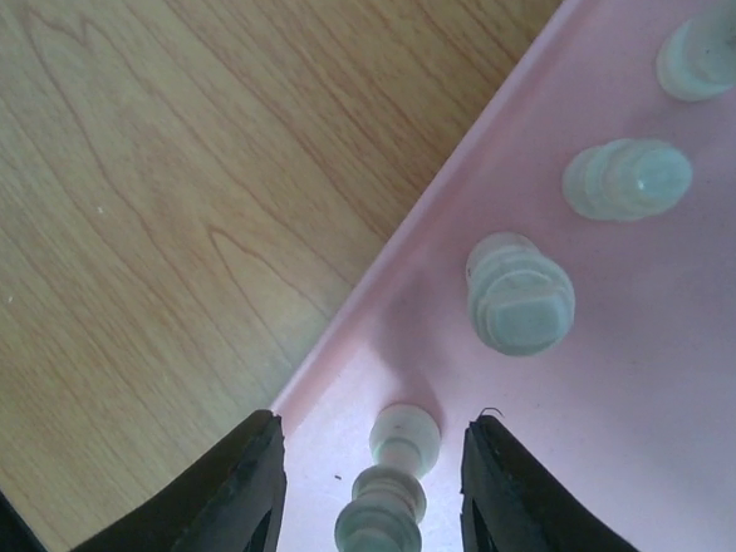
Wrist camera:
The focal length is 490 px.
Q: 9.7 inches: is the spot at 60,428 farther than that from the camera?
a: No b: Yes
A: a
Q: does the camera sit more than 6 inches from the spot at 658,221
a: No b: Yes
A: a
Q: Is the distance from the camera to the spot at 289,410 greater than the distance to the spot at 550,141?
a: No b: Yes
A: b
